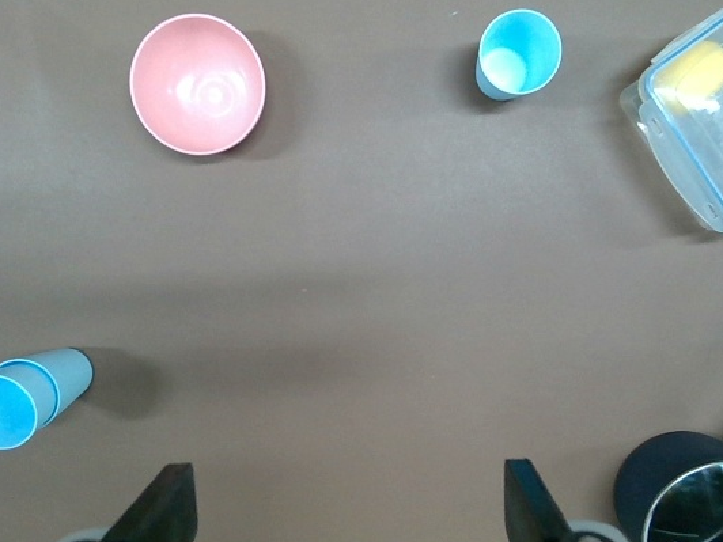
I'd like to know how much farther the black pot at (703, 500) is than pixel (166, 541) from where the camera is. 42.5 centimeters.
